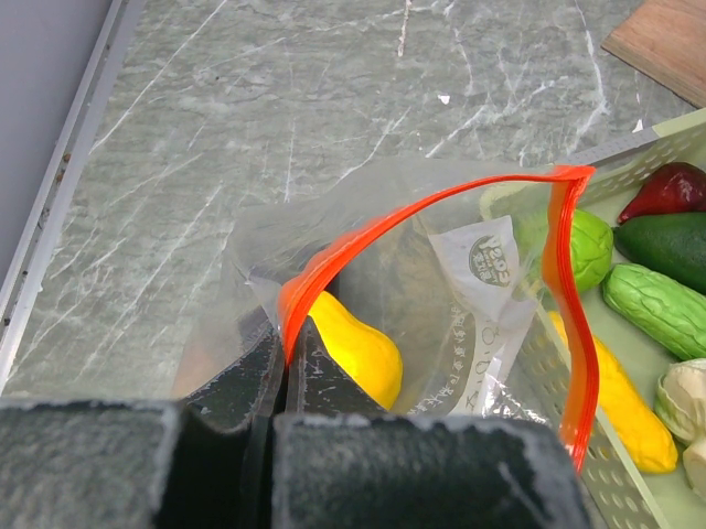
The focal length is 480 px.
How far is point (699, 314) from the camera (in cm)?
32.2
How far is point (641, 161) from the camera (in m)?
0.355
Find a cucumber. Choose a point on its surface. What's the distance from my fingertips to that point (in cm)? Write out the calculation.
Where the fingertips would meet: pixel (296, 323), depth ~ 14.9 cm
Cucumber: pixel (663, 308), depth ~ 32.8 cm
Forward = object depth - fingertip depth = 32.8 - 14.9 = 17.9 cm
Right of the fingertips ~ 24.8 cm
Down from the fingertips ~ 1.1 cm
Total distance = sqrt(forward**2 + right**2 + down**2) = sqrt(17.9**2 + 24.8**2 + 1.1**2) = 30.6 cm
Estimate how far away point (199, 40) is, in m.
0.484
